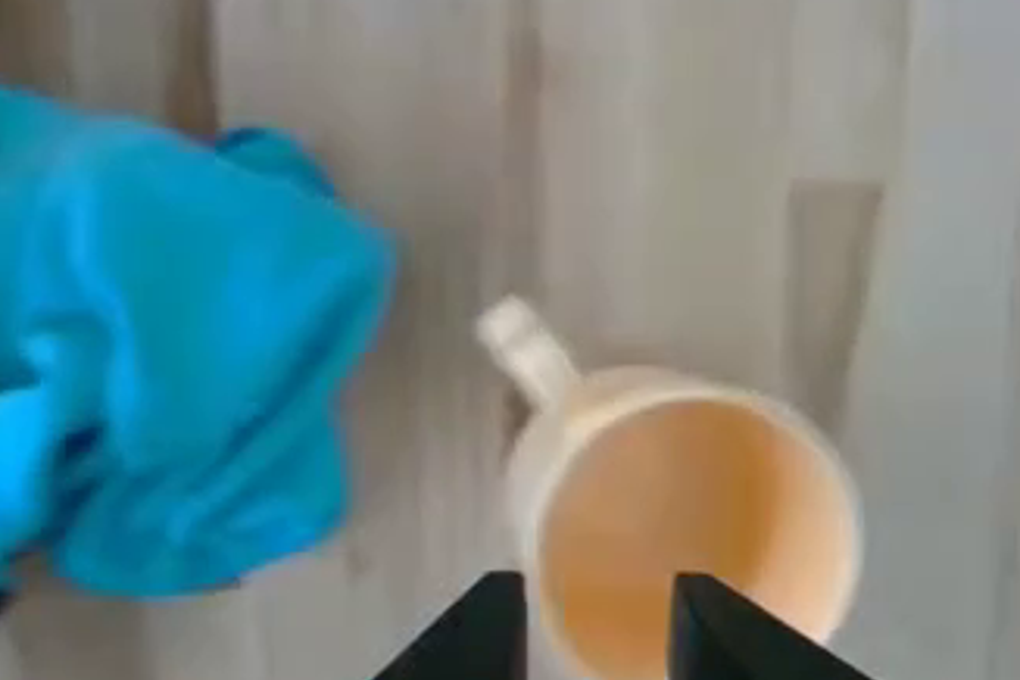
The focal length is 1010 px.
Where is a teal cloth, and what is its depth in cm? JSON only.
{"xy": [151, 272], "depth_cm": 26.8}
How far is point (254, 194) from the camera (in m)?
0.278
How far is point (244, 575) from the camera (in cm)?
33.4
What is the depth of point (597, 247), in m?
0.331
